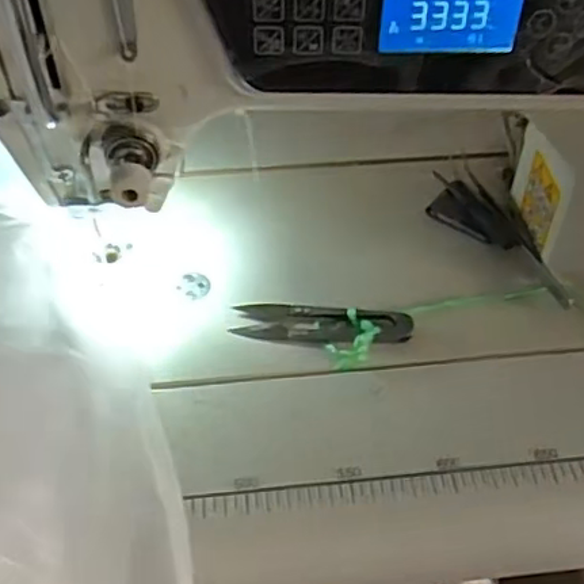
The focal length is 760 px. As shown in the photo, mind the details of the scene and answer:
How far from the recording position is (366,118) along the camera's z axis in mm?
570

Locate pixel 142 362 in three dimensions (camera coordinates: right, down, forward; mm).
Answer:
(-79, 37, 403)

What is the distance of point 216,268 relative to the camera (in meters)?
0.464

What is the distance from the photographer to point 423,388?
40.3 cm

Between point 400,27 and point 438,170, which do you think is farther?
point 438,170

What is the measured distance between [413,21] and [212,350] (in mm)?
199

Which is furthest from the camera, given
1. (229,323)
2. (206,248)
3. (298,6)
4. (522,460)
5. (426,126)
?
(426,126)

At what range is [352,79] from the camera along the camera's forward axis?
32.7 cm

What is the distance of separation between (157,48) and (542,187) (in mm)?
235

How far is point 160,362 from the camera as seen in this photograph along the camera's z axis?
40.6 cm

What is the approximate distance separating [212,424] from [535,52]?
0.755ft

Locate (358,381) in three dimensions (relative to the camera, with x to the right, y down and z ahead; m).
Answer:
(0.035, 0.047, 0.400)

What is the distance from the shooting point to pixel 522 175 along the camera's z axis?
46.6 centimetres

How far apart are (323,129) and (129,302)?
0.720 feet

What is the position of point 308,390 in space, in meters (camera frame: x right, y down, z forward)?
(0.009, 0.052, 0.399)

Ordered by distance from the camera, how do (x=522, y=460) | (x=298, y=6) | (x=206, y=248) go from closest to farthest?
1. (x=298, y=6)
2. (x=522, y=460)
3. (x=206, y=248)

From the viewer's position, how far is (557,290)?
0.432 metres

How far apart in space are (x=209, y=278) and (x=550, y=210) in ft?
0.661

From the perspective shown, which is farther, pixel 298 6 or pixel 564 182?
pixel 564 182

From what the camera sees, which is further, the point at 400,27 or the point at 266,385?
the point at 266,385

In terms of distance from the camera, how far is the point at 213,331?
425 millimetres

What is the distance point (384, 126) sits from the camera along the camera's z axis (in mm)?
566

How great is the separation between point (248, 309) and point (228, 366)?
41mm
